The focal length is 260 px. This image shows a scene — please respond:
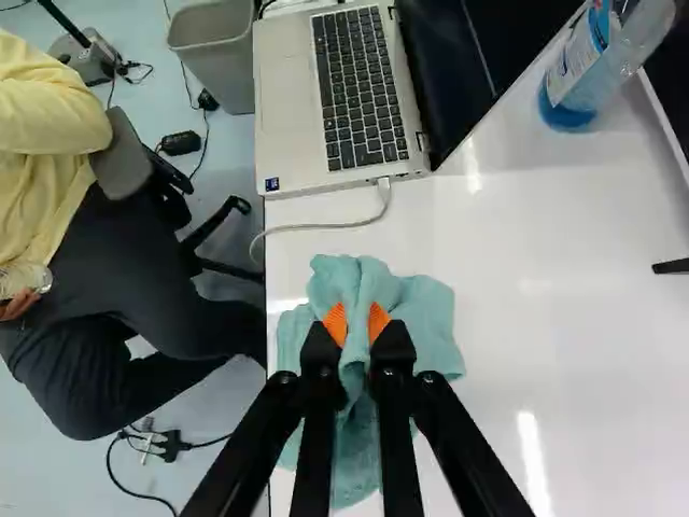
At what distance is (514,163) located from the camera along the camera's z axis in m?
0.325

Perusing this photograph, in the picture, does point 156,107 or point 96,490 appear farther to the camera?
point 156,107

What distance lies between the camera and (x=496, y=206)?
1.028 ft

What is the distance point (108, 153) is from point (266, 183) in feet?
1.236

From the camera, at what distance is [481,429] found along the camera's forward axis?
0.845ft

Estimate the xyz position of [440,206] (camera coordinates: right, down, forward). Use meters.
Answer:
(0.107, -0.077, 0.319)

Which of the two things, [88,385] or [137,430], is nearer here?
[88,385]

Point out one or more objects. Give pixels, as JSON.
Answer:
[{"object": "green towel", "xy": [431, 324]}]

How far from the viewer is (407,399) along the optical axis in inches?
4.58

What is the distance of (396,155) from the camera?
12.78 inches

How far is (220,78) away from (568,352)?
152.3 centimetres

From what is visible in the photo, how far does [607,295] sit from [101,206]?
0.859 metres

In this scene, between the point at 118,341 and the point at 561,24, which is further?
the point at 118,341

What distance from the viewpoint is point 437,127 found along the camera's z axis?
30.8cm

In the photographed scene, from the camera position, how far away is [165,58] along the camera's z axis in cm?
150.7

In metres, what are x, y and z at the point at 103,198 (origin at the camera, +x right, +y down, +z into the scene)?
(-0.529, -0.147, 0.534)

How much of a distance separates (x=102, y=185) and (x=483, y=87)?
0.605 metres

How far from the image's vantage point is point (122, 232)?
0.521m
